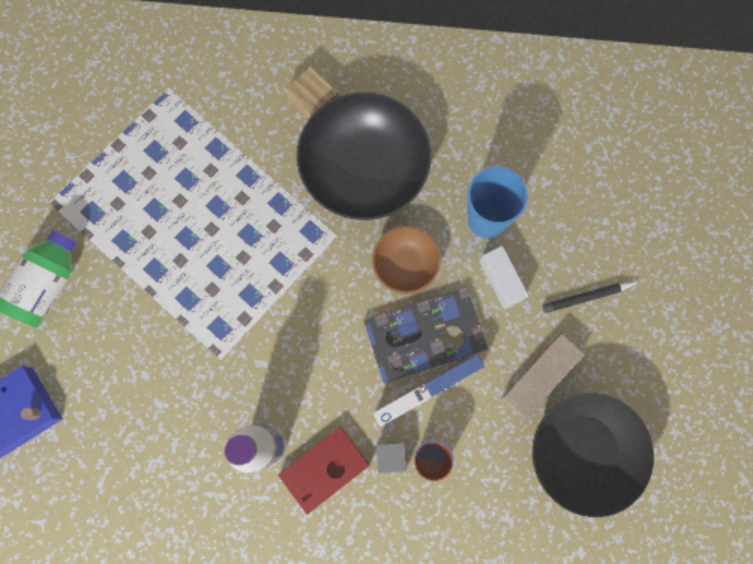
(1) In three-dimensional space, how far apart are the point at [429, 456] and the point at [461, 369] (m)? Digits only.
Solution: 0.113
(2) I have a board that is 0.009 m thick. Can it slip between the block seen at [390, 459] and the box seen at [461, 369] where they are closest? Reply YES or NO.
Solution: YES
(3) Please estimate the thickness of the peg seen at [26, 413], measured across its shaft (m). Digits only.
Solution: 0.013
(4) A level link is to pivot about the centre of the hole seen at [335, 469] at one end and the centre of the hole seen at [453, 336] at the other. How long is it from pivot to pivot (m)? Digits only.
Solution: 0.211
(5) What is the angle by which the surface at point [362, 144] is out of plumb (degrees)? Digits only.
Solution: 88
